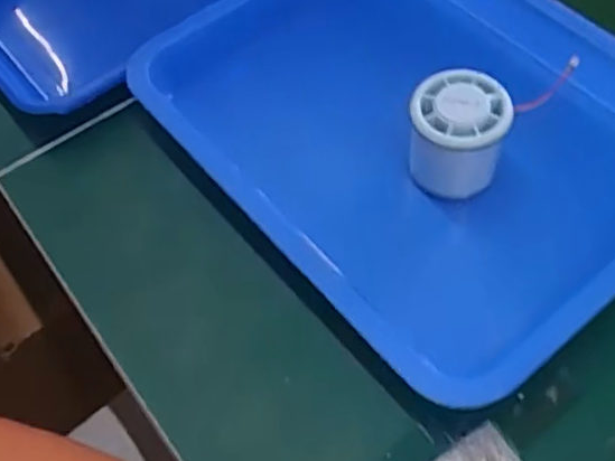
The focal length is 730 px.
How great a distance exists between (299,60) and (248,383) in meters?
0.317

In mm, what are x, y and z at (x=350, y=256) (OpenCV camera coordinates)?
(46, 28, 787)

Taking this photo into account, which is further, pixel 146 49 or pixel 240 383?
pixel 146 49

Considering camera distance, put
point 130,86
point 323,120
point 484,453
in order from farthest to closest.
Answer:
point 323,120 > point 130,86 > point 484,453

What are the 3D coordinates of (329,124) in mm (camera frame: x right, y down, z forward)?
(22, -101, 698)

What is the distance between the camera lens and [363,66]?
65.2 cm

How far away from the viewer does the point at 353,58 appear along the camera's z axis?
0.642 meters

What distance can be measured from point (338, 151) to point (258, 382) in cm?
36.2

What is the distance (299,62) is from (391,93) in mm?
107

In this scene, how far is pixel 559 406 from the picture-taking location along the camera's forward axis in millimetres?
373

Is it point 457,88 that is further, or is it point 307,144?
point 307,144

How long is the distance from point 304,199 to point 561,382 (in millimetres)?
411

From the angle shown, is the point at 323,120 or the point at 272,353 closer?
the point at 272,353

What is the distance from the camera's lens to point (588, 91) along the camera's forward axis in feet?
1.607

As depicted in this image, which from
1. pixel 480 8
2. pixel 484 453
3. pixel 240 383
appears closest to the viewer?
pixel 484 453

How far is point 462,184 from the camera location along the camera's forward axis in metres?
0.438

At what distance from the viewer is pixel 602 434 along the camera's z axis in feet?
1.211

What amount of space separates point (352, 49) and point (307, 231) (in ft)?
0.694

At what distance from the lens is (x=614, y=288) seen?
37.3 cm

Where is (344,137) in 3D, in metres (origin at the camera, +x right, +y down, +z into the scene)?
(0.036, -0.092, 0.713)

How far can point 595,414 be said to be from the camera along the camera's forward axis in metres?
0.371

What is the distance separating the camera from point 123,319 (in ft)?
1.461

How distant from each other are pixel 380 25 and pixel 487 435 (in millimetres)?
372
